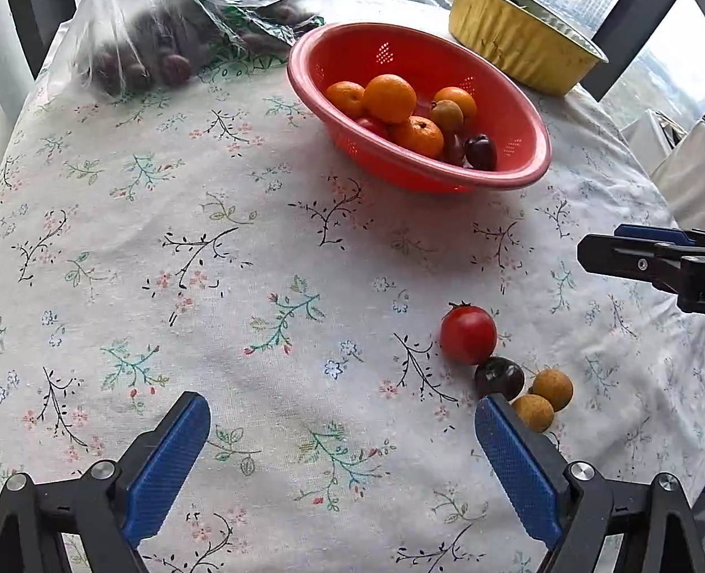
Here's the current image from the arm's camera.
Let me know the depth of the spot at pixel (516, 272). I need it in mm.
228 mm

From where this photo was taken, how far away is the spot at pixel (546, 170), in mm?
196 mm

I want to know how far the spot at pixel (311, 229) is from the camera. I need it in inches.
8 in

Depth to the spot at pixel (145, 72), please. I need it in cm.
20 cm

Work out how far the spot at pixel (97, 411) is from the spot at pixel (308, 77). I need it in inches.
9 in

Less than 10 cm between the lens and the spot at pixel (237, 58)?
no

